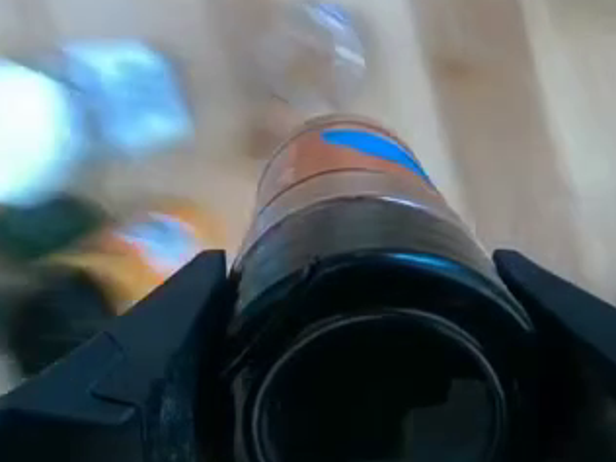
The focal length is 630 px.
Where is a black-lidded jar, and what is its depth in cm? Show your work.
Location: (373, 404)
Endpoints: (234, 317), (527, 317)
Span in pixels = 527 − 234 = 293 px
Actual span ≈ 3.5 cm
Depth = focal length × actual span ÷ span in pixels = 630 × 3.5 ÷ 293 = 7.5 cm
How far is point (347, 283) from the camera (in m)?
0.07
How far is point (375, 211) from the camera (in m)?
0.09
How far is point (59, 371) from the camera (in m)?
0.07
